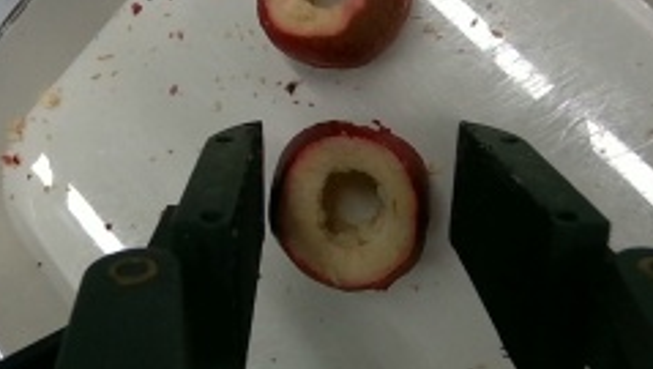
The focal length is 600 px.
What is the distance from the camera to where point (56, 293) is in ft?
0.469

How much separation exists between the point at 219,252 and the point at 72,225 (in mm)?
86

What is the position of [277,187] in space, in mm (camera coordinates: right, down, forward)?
(-9, 0, 106)

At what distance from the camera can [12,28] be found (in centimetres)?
12.6

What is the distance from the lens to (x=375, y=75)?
0.396ft

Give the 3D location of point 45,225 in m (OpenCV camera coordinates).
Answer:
(-0.068, 0.010, 0.143)

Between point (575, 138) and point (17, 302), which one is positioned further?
point (17, 302)

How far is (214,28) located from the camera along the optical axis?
0.425ft

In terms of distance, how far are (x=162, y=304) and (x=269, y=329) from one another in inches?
2.74

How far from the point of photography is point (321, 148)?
0.102 metres

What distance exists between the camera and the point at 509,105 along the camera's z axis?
11.4cm

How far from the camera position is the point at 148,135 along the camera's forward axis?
0.442 ft

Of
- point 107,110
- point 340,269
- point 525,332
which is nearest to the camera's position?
point 525,332

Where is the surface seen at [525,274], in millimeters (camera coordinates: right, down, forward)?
(24, 11, 75)

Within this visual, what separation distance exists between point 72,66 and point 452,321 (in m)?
0.104

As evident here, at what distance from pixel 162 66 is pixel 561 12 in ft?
0.280

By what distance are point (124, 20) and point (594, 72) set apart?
0.102m

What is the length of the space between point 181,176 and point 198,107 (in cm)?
1.6

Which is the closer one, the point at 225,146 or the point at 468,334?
the point at 225,146

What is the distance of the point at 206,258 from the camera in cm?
7.0

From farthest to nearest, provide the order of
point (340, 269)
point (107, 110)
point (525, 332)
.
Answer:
point (107, 110) → point (340, 269) → point (525, 332)

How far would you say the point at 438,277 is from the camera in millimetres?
119

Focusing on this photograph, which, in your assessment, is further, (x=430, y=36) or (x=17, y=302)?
(x=17, y=302)
